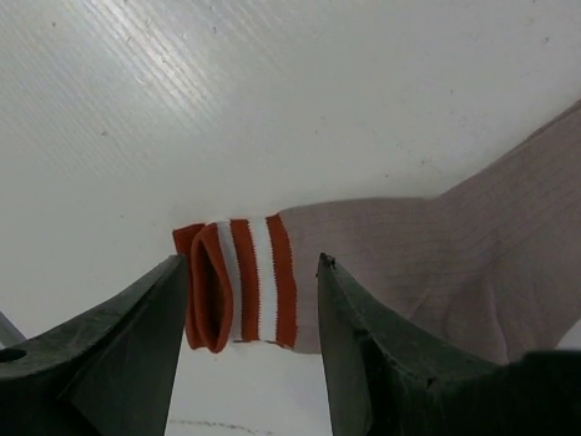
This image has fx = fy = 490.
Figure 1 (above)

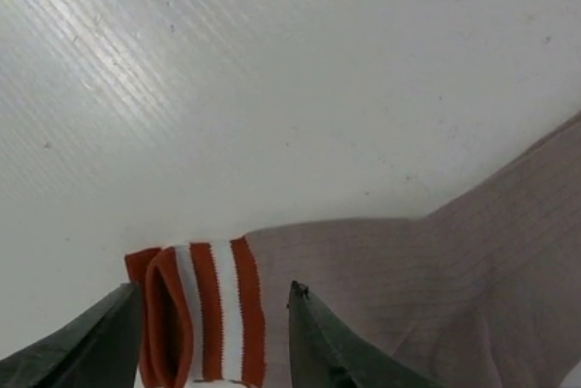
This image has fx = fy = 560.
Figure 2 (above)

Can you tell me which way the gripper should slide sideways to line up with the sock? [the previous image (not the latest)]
right
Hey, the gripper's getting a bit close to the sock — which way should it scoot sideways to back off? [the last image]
left
